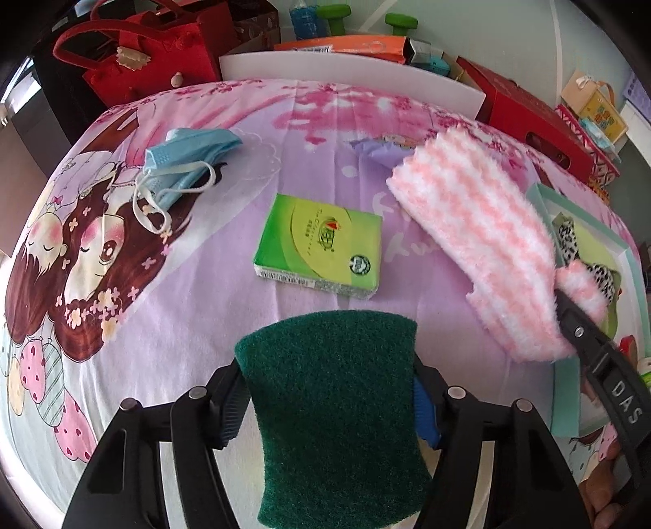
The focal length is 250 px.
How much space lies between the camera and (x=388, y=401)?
0.083 metres

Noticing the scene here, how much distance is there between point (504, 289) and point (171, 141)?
23.8 centimetres

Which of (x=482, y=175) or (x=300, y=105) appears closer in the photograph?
(x=482, y=175)

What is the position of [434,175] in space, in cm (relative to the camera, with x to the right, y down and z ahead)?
(7.0, -6.6, 13.7)

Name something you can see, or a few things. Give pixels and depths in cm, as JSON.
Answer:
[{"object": "green scouring sponge", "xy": [334, 411], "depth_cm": 8.0}, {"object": "blue face mask", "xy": [185, 163], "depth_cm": 14.8}, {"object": "green tissue pack", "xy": [320, 246], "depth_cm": 12.6}, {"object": "pink cartoon bedsheet", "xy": [204, 285], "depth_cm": 13.6}]

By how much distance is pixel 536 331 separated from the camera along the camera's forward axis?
0.105m

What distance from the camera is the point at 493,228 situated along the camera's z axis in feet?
0.404

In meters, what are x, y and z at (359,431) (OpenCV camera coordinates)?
(0.012, 0.054, 0.076)

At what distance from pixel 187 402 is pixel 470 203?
17.3 centimetres

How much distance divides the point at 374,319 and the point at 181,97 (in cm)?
38.1

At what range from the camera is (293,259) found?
0.123 m

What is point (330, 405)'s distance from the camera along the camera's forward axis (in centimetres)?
8.1

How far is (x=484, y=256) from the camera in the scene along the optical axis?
0.126 meters

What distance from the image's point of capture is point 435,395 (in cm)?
7.4

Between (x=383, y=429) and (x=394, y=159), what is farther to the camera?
(x=394, y=159)

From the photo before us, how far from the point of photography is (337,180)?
17.7 cm

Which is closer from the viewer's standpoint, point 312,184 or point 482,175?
point 482,175

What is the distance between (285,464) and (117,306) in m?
0.146
